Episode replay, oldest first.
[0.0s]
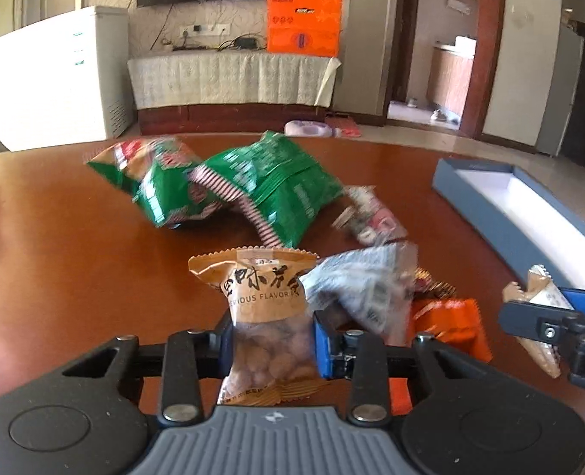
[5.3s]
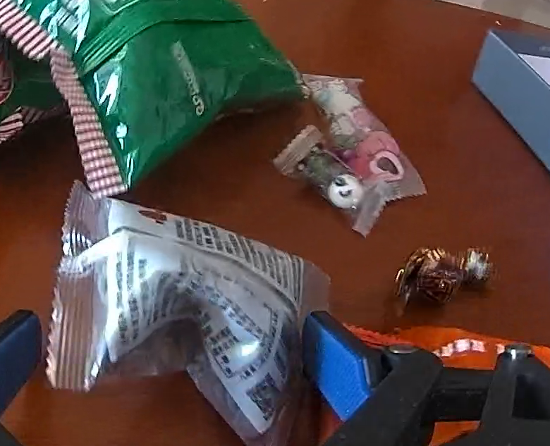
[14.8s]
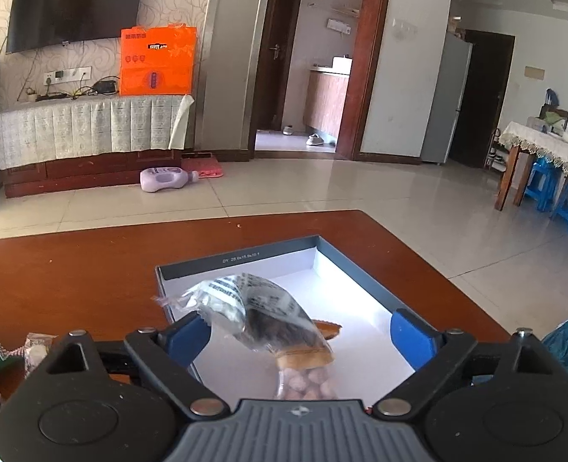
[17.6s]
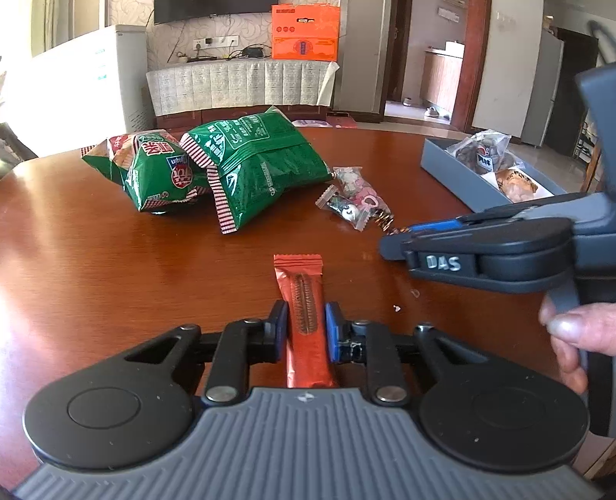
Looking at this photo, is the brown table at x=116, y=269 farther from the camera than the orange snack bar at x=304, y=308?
Yes.
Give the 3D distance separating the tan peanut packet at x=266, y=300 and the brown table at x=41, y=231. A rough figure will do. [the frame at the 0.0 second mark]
Measured point to point, the tan peanut packet at x=266, y=300 and the brown table at x=41, y=231 are 1 foot apart.
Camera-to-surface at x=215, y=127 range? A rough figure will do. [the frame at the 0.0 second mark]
The surface at x=215, y=127 sits 6 feet from the camera.
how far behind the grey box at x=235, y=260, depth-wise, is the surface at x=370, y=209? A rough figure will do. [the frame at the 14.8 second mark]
Depth-wise, the surface at x=370, y=209 exceeds the grey box at x=235, y=260 by 5 feet.
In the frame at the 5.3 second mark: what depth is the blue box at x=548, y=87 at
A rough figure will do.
The blue box at x=548, y=87 is at a depth of 1 foot.
